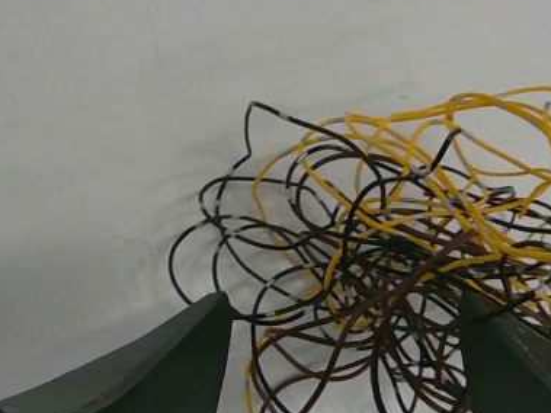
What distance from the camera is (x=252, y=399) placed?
0.198 m

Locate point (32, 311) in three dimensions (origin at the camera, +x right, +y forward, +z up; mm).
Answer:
(-76, 185, -33)

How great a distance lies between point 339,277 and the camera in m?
0.207

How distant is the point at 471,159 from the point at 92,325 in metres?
0.166

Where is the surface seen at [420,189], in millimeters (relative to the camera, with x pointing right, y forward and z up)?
(58, 231, 6)

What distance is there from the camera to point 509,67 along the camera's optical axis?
0.263m

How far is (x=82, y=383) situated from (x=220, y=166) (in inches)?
5.03

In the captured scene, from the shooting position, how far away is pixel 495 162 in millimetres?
250

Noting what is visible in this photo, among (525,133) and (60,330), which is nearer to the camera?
(60,330)

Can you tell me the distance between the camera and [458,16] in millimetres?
259

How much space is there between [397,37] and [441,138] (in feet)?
0.156

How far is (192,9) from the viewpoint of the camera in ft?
0.726

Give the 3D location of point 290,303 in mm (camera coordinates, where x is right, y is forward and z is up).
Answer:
(4, 209, -36)

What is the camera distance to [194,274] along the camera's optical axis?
201 mm

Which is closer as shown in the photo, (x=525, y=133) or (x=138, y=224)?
(x=138, y=224)

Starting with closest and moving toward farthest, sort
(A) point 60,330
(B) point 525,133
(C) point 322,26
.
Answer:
1. (A) point 60,330
2. (C) point 322,26
3. (B) point 525,133

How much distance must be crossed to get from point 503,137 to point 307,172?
99 millimetres

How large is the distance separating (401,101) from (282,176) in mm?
65

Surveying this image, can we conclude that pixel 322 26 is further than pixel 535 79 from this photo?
No

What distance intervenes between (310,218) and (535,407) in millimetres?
138

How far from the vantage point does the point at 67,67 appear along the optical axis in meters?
0.204

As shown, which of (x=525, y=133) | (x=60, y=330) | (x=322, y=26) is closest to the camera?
(x=60, y=330)

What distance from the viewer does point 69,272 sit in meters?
0.190
